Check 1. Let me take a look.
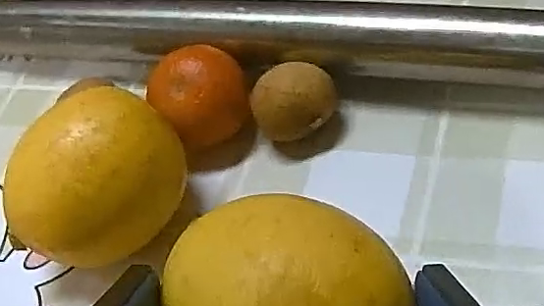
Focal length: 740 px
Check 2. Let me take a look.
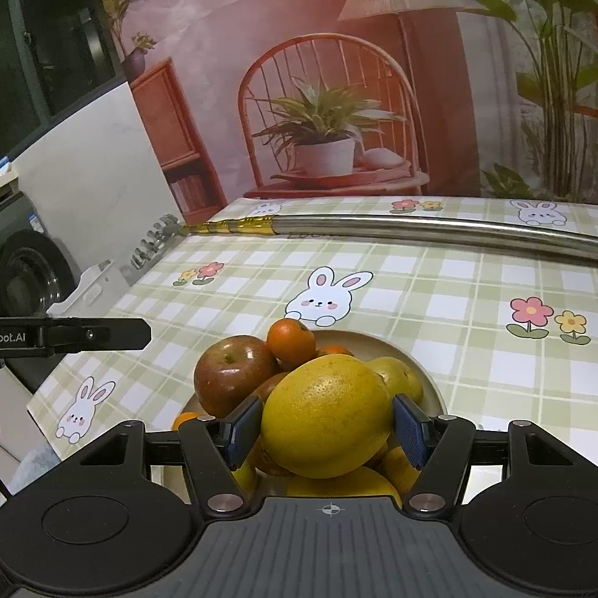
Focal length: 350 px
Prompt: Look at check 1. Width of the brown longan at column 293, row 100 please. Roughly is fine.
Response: Roughly 3 centimeters.

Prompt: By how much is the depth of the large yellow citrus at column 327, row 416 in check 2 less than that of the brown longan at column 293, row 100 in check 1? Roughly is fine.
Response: 13 centimeters.

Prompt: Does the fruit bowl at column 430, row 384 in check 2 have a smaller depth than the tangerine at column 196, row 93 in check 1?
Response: Yes.

